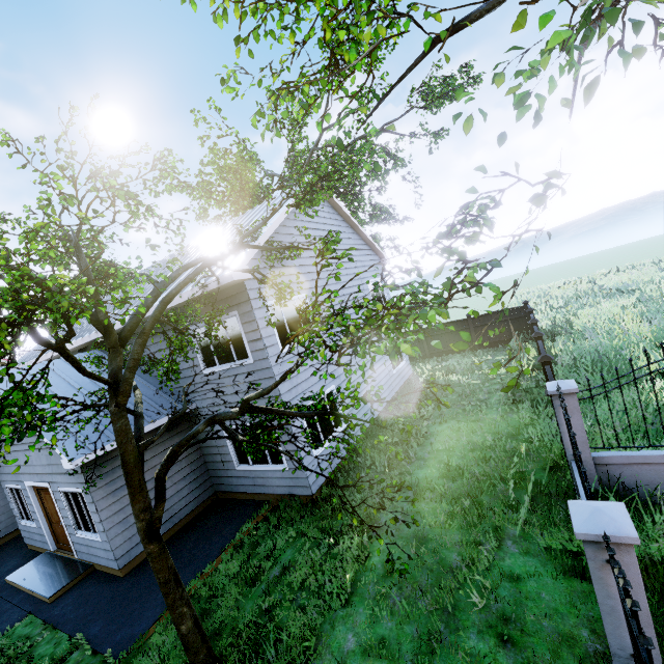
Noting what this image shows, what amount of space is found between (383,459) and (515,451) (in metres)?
3.47

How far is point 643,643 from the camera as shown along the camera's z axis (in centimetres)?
163

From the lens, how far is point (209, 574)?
742cm

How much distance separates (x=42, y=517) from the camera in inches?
384

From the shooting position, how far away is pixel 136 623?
6445 mm

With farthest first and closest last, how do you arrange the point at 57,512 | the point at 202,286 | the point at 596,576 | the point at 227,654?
1. the point at 57,512
2. the point at 202,286
3. the point at 227,654
4. the point at 596,576

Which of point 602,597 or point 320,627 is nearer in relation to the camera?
point 602,597

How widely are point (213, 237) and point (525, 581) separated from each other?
13.2 m

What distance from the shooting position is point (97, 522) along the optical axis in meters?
7.94

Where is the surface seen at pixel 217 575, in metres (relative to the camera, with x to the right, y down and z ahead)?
(-2.42, 5.13, 7.00)

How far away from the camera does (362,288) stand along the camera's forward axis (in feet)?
46.2

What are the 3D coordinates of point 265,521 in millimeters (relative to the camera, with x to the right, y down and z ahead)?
(-1702, 4816, 8445)

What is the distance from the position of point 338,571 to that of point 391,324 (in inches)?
242

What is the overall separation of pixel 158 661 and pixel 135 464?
3.64m

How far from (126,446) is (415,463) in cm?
707

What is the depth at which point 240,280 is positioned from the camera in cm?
782

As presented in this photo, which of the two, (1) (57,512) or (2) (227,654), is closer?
(2) (227,654)

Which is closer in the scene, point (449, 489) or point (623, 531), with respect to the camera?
point (623, 531)

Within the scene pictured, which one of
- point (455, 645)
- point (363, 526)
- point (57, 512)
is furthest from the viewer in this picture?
point (57, 512)

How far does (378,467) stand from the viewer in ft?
29.9

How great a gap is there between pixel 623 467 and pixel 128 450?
305 inches

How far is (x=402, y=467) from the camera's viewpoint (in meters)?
8.89

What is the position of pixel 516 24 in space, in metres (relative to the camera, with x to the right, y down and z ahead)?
(1.16, -1.93, 2.09)
